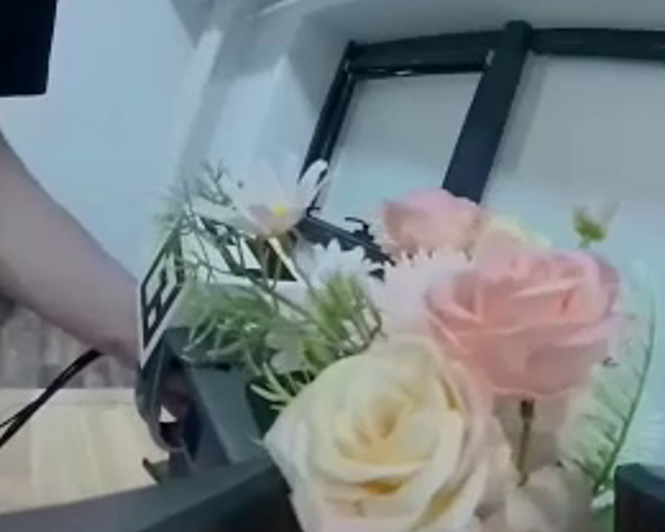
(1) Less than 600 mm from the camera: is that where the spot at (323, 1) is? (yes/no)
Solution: No
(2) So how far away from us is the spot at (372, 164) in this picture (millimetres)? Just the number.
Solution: 1570
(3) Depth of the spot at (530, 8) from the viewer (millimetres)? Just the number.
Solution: 917
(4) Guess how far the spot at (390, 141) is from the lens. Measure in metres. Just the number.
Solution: 1.497
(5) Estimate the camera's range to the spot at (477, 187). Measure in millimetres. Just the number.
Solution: 1112
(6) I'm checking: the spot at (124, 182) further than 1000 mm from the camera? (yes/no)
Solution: Yes
